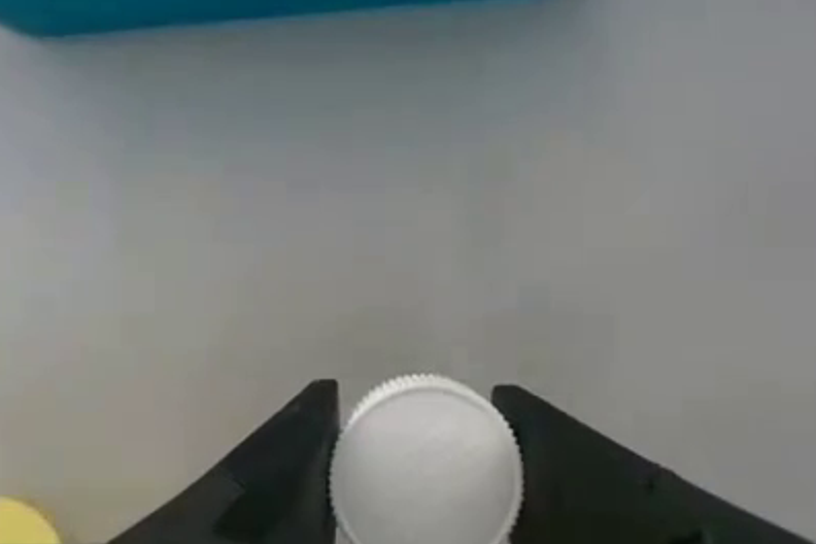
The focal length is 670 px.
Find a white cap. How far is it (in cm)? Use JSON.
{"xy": [427, 456], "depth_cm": 8.9}
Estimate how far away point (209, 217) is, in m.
0.177
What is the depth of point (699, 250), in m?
0.164
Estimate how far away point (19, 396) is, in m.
0.179
